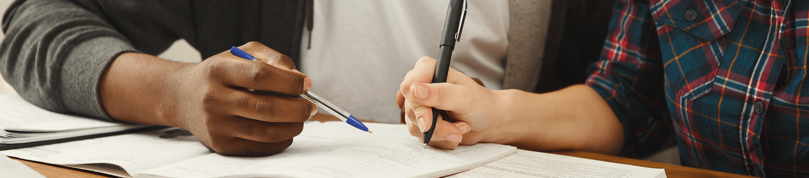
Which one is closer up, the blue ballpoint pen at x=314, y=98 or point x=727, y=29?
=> The blue ballpoint pen at x=314, y=98.
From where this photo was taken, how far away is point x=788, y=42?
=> 41.6 cm.
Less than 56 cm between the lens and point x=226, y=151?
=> Yes.
